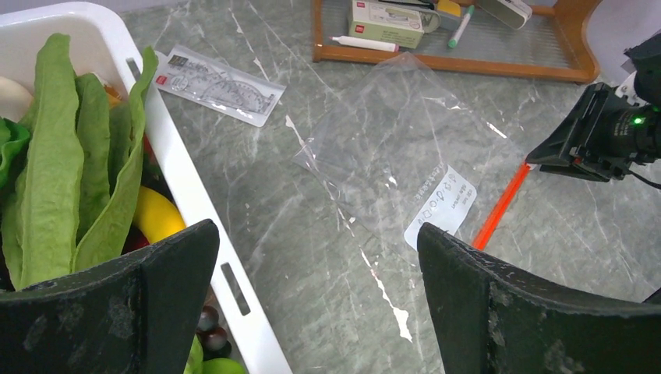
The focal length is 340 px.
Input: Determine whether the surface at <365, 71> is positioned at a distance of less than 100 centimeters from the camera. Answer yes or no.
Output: Yes.
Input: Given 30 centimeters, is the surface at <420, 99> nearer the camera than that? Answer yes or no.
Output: No.
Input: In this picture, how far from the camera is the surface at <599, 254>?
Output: 44.8 centimeters.
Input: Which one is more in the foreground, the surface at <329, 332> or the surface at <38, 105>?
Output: The surface at <38, 105>.
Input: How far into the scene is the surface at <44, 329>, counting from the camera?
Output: 6.0 centimeters.
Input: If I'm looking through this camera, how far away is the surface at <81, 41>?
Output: 32.4 centimeters.
